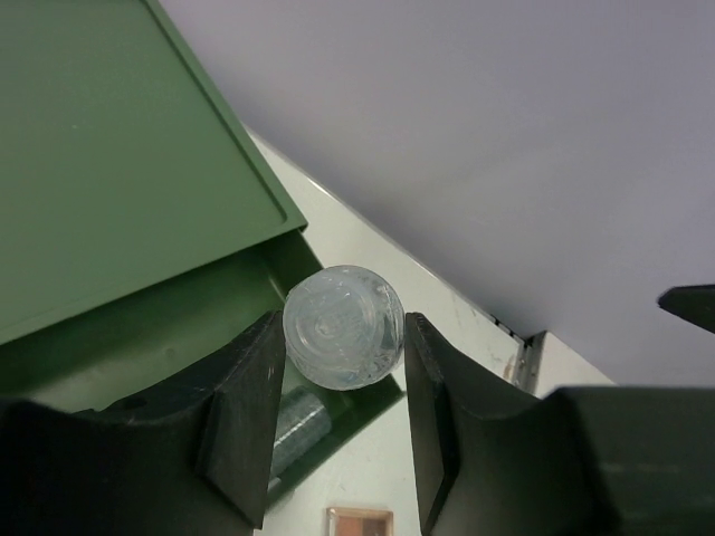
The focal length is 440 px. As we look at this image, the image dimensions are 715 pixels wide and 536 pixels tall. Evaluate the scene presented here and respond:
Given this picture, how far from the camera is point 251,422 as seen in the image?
0.10m

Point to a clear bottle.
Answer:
(343, 326)

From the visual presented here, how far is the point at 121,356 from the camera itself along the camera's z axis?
25.5 centimetres

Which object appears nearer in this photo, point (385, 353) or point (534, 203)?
point (385, 353)

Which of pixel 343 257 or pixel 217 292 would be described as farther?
pixel 343 257

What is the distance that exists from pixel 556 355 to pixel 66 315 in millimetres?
640

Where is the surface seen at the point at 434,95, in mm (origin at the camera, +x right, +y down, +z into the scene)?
(83, -202, 492)

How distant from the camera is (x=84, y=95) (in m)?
0.24

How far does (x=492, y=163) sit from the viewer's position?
517 millimetres

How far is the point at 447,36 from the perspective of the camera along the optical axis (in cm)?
44.6

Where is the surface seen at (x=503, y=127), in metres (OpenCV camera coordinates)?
(0.159, -0.163, 0.484)

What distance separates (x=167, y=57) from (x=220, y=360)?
259 mm

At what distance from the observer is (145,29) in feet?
0.92

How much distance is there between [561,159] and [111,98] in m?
0.43

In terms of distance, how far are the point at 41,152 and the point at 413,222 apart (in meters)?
0.47

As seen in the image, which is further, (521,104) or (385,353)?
(521,104)

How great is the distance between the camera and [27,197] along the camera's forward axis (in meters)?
0.20

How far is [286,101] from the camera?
572 mm
